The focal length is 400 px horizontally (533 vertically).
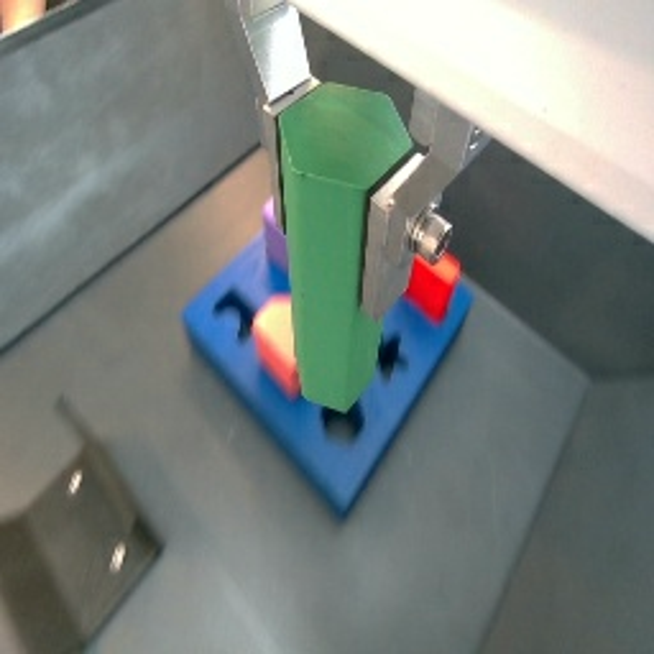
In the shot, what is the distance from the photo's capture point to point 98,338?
466mm

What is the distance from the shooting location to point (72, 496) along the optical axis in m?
0.381

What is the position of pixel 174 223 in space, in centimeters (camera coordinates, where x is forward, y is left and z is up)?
(54.5, 19.8, 10.6)

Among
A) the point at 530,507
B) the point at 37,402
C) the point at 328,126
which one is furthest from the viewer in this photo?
the point at 37,402

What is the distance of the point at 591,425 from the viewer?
411mm

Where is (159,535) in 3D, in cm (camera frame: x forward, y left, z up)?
(37.5, 15.2, -14.8)

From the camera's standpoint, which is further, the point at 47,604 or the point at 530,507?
the point at 530,507

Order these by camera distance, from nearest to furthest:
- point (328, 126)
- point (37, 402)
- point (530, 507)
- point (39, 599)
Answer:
point (328, 126) → point (39, 599) → point (530, 507) → point (37, 402)

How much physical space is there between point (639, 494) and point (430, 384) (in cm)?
19.4

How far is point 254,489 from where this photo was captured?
0.396 metres

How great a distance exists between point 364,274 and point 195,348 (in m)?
0.356

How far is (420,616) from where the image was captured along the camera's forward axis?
1.148ft

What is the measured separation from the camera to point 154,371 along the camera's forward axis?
0.449 meters

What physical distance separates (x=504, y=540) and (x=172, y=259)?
452 mm

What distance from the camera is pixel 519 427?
1.402 feet

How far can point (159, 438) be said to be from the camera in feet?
1.366

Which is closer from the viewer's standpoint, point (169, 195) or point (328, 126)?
point (328, 126)

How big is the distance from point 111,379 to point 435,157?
43.9cm

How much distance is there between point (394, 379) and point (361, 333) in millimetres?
247

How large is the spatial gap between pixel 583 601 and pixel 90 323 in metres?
0.537

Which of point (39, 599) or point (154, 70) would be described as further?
point (154, 70)

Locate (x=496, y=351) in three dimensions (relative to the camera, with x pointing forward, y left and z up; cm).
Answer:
(46.8, -20.9, -2.2)

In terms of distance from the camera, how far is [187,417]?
1.400ft
